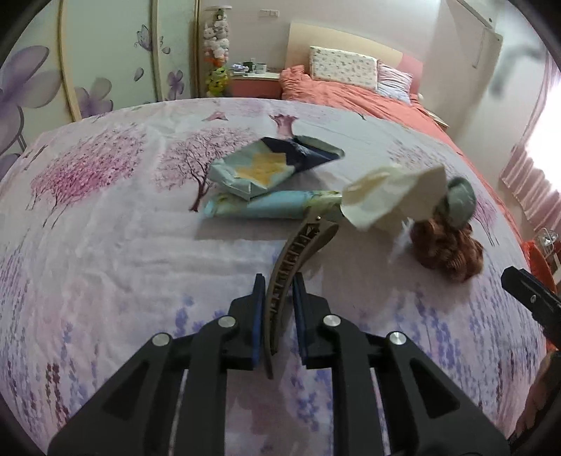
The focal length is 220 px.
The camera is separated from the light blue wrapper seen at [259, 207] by 16 centimetres.
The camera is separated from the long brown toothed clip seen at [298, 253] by 12 centimetres.
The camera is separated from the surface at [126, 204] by 16 centimetres.
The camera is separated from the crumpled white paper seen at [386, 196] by 13 centimetres.
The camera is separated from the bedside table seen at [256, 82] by 151 centimetres.
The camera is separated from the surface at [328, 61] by 143 centimetres.
